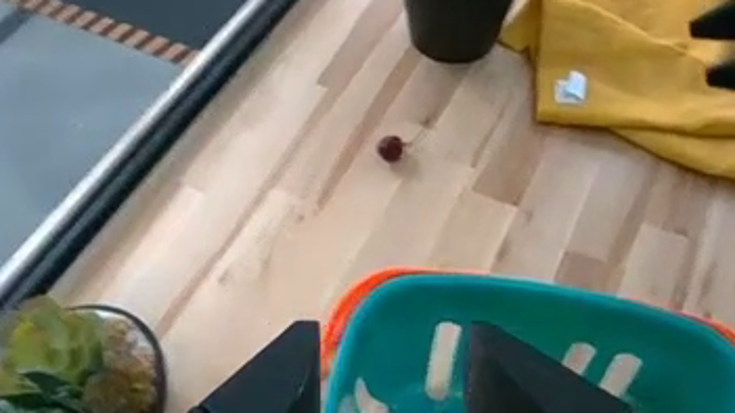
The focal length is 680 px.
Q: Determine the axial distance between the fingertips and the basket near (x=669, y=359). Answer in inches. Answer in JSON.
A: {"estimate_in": 9.3}
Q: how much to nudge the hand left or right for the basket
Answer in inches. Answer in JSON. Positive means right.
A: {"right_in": 6.8}
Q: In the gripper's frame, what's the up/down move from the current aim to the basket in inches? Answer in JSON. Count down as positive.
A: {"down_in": 5.4}
